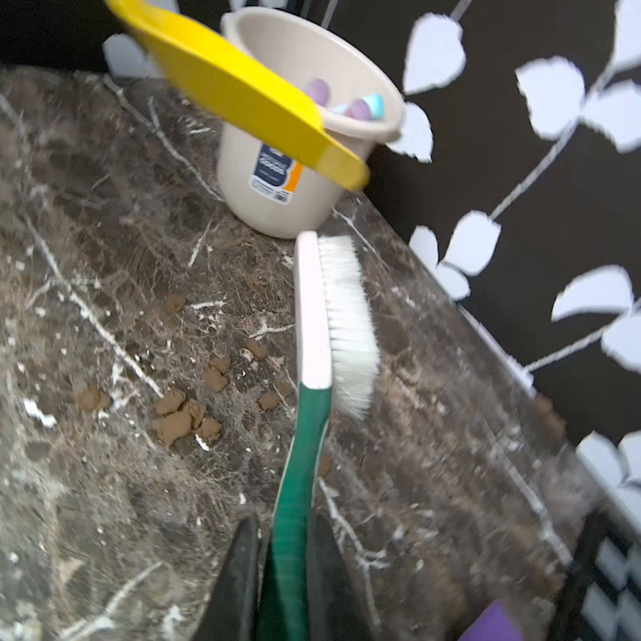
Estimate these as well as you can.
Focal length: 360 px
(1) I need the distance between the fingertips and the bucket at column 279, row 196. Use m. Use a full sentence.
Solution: The distance separating the bucket from the fingertips is 0.389 m.
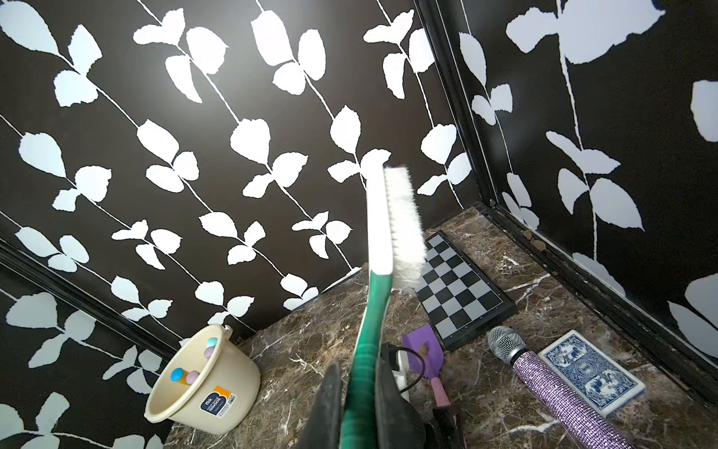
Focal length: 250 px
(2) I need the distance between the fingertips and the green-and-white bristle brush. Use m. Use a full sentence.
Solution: The distance separating the green-and-white bristle brush from the fingertips is 0.054 m.
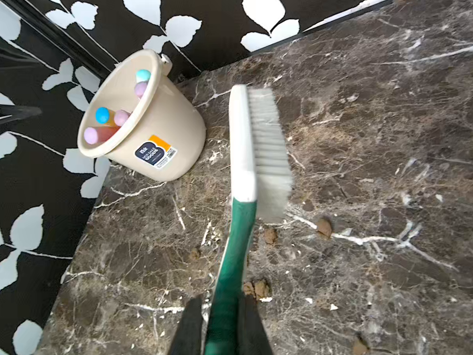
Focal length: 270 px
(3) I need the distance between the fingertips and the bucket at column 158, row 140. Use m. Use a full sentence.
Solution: The distance separating the bucket from the fingertips is 0.394 m.
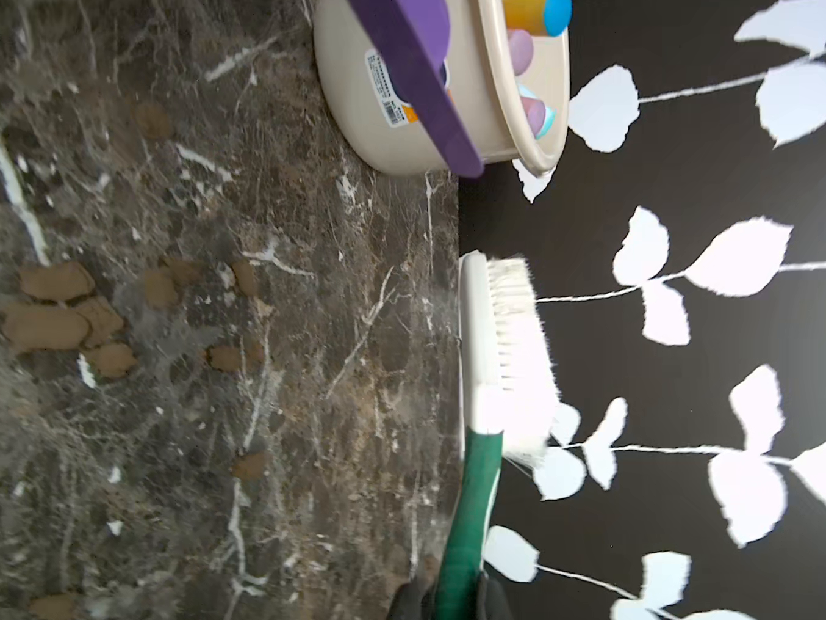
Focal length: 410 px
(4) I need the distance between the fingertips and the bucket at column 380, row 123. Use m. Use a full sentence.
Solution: The distance separating the bucket from the fingertips is 0.355 m.
